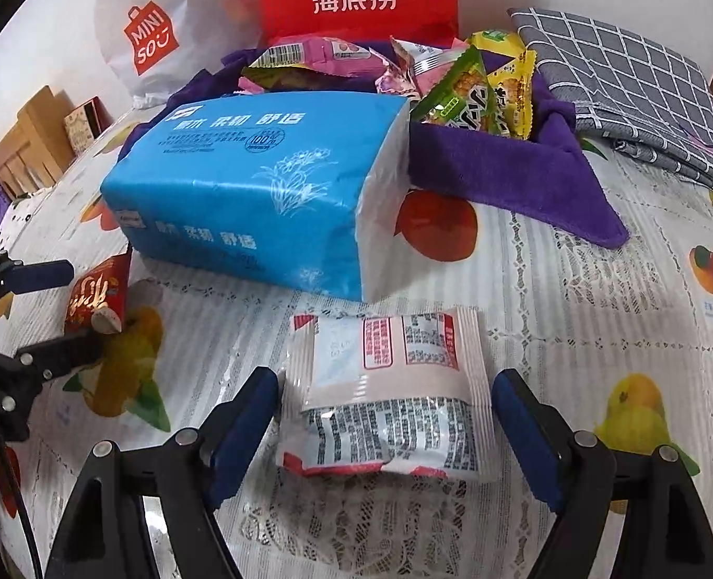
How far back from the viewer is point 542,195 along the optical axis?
149mm

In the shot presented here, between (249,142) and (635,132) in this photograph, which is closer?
(249,142)

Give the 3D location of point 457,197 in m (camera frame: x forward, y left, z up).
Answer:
(0.169, -0.056, 0.052)

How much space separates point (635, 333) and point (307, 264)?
6.23 inches

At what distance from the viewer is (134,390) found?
121 millimetres

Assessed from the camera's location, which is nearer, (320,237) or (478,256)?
(320,237)

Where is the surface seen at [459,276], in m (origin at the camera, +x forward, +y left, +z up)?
(0.142, -0.047, 0.006)

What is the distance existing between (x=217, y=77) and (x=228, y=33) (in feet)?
0.314

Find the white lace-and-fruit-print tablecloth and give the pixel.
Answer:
(615, 297)

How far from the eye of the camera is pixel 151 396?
0.393 feet

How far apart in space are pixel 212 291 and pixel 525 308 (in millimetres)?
148

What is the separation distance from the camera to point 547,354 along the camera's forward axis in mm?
116

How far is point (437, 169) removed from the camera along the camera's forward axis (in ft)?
0.536

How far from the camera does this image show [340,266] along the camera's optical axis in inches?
4.72

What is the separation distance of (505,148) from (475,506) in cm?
16.4

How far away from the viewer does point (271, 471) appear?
0.100m

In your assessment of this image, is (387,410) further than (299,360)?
No

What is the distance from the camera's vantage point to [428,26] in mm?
251
